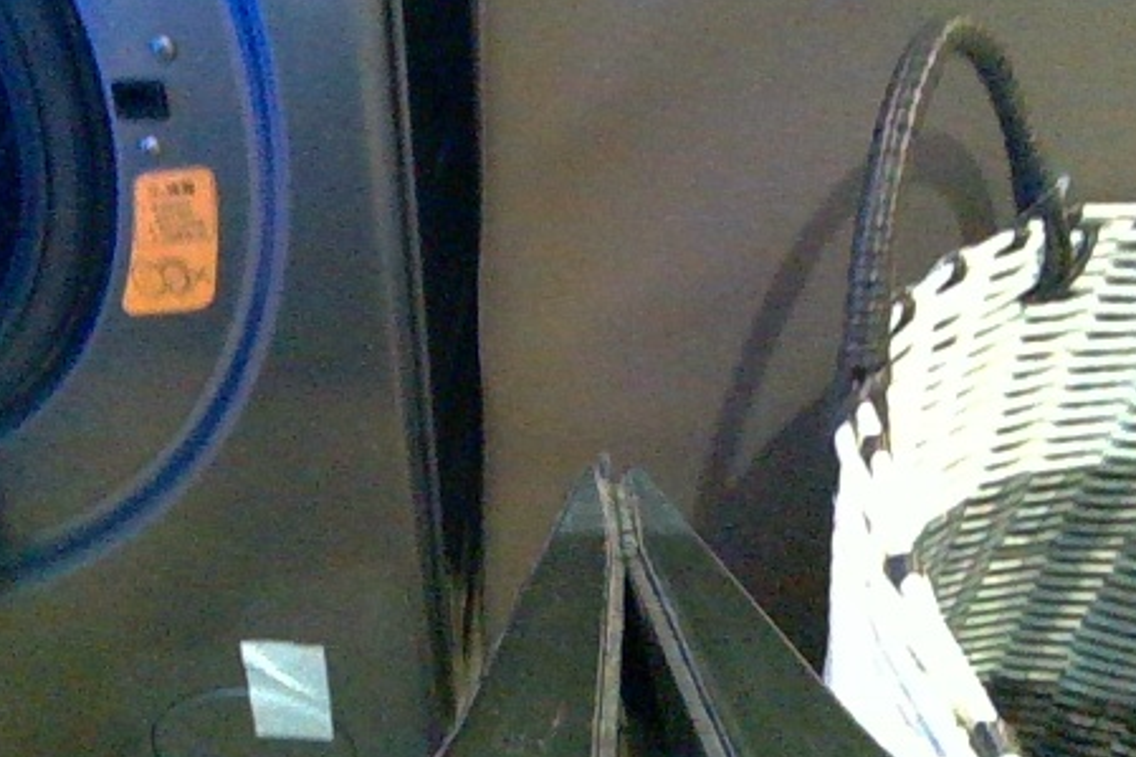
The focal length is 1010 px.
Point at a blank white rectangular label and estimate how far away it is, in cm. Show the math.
Position in the image: (289, 694)
Edge pixels: (249, 691), (327, 691)
Apparent size = 327 - 249 = 78 px
Physical size: about 3.9 cm
Depth = focal length * physical size / apparent size = 1010 * 3.9 / 78 = 50.5 cm
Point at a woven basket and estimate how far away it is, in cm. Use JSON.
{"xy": [1071, 517], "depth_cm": 42.4}
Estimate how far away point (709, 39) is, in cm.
33.9
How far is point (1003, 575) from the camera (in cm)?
44.0
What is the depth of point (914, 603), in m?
0.190
